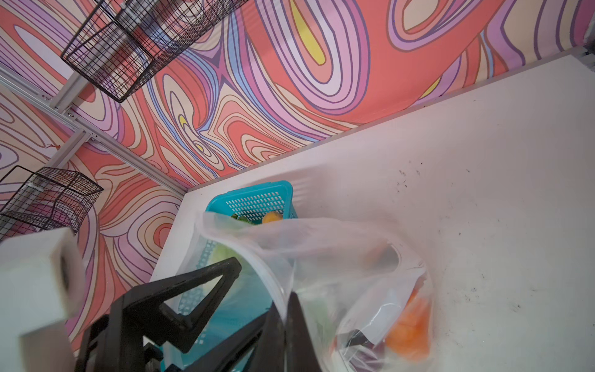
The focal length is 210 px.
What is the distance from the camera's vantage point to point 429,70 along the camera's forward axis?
0.455m

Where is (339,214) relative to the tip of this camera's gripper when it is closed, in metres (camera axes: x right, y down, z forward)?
(0.118, 0.008, 0.360)

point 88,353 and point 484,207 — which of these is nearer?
point 88,353

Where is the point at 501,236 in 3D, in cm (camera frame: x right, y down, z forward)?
(30.9, 6.9, 29.7)

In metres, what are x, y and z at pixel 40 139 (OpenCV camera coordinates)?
(-0.717, -0.126, 0.606)

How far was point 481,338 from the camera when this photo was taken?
0.259 m

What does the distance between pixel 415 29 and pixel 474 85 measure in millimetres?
187

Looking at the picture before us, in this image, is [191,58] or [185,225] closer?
[191,58]

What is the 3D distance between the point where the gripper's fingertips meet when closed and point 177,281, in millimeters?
105

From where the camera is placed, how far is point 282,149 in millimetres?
687

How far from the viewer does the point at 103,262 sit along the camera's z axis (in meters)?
0.662

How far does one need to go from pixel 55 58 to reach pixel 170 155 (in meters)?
0.358

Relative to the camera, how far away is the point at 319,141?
0.633m

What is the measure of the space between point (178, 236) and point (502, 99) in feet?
3.088

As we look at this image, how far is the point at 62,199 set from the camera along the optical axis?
0.581 m

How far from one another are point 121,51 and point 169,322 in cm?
58.5

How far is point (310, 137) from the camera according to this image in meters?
0.636

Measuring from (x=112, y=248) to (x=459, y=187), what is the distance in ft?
3.129

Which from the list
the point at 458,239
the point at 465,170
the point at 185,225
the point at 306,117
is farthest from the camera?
the point at 185,225

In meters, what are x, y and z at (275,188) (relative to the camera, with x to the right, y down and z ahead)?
(-0.023, 0.006, 0.452)

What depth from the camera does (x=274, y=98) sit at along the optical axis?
1.825 feet

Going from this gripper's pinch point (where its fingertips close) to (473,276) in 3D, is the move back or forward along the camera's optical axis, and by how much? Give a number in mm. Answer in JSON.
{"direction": "forward", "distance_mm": 197}

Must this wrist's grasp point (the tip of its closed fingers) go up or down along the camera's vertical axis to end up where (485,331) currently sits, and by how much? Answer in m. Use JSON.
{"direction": "down", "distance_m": 0.121}

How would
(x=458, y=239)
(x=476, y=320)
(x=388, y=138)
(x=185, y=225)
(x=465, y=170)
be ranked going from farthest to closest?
(x=185, y=225) > (x=388, y=138) > (x=465, y=170) > (x=458, y=239) > (x=476, y=320)

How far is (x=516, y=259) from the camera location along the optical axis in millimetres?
278

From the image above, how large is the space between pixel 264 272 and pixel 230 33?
515mm

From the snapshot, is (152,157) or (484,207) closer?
(484,207)
